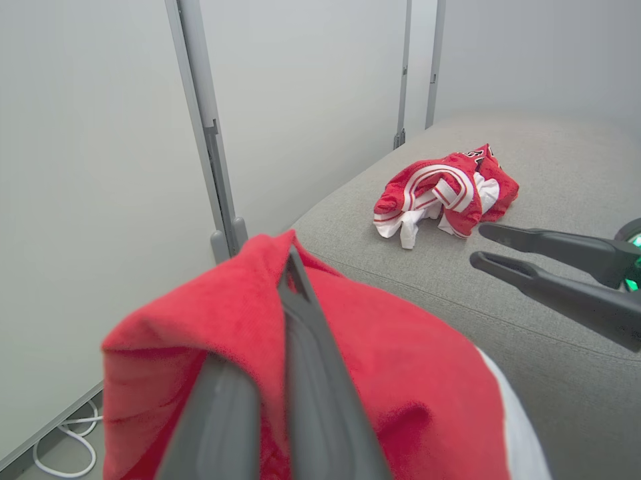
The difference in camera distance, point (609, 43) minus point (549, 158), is 28.6 cm.
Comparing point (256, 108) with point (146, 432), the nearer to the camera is point (146, 432).
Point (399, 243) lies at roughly 49.5 cm from the camera.
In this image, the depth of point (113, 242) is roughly 57.3 cm.
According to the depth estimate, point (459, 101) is 137.6 cm from the camera.
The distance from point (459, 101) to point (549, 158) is 76.4 cm.
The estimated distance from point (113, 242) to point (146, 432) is 59.7 cm.
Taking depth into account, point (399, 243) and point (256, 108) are 51.8 cm apart.
